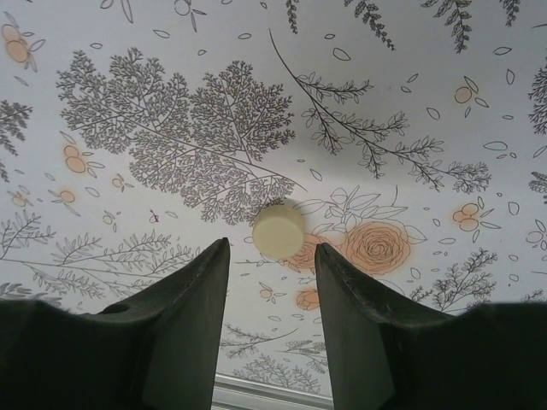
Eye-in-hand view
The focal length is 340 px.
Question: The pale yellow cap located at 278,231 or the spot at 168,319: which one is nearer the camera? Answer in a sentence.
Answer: The spot at 168,319 is in front.

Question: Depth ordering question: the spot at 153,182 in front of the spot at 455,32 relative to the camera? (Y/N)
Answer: N

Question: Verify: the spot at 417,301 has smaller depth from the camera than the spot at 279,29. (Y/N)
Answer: N

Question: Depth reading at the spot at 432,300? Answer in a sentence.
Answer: It's 0.213 m away.

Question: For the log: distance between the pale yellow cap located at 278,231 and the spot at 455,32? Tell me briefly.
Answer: Approximately 0.123 m.

